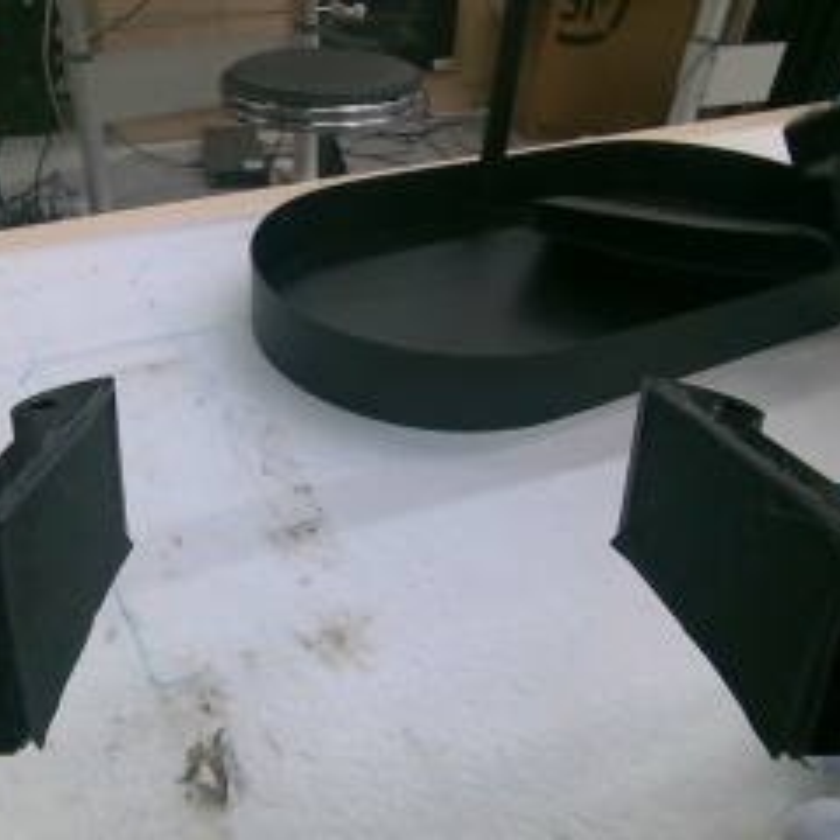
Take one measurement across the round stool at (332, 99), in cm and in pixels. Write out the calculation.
Physical size ≈ 29.0 cm
Endpoints: (225, 99), (425, 99)
Apparent size = 425 - 225 = 200 px
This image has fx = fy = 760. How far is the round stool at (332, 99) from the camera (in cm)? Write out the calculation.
Depth = focal length · physical size / apparent size = 760 · 29.0 / 200 = 110.2 cm
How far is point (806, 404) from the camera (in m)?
0.271
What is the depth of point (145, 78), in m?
1.764
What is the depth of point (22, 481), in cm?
7.9
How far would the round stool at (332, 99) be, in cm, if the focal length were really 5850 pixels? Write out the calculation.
Depth = focal length · physical size / apparent size = 5850 · 29.0 / 200 = 848.2 cm
